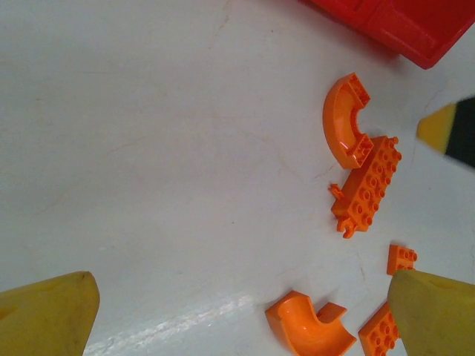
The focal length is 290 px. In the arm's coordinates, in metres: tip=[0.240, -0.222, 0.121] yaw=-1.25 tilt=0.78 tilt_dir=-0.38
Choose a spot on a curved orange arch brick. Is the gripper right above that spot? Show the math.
Curved orange arch brick: at (309, 334)
Going straight down, the gripper lands at: (151, 251)
Offset right in the picture ≈ 0.120 m
Offset up in the picture ≈ -0.071 m
Picture right, in the arm's axes = (cos(yaw), sin(yaw)) = (cos(-1.25), sin(-1.25)) = (0.315, -0.949)
Picture up, in the arm's axes = (-sin(yaw), cos(yaw)) = (0.949, 0.315)
Move = offset right * picture right + offset up * picture up = 0.120 * (0.315, -0.949) + (-0.071) * (0.949, 0.315) = (-0.030, -0.136) m
New position = tip + move = (0.240, -0.222) + (-0.030, -0.136) = (0.210, -0.358) m
Length of the move = sqrt((-0.030)^2 + (-0.136)^2) = 0.139 m
Lined up (within 0.02 m)? 0.139 >= 0.02, so no
